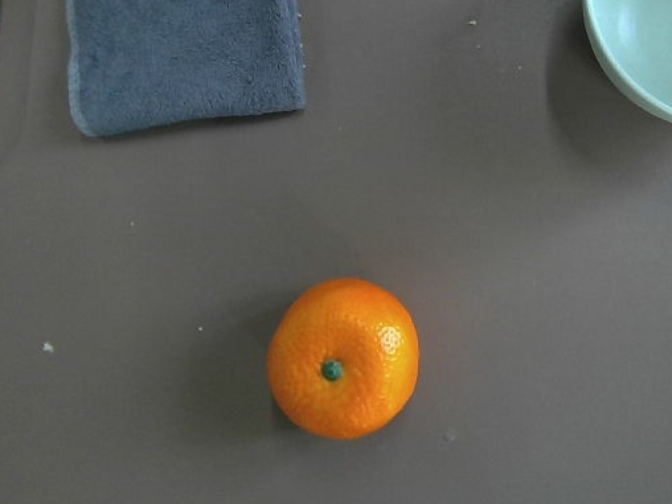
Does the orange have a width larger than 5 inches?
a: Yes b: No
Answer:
b
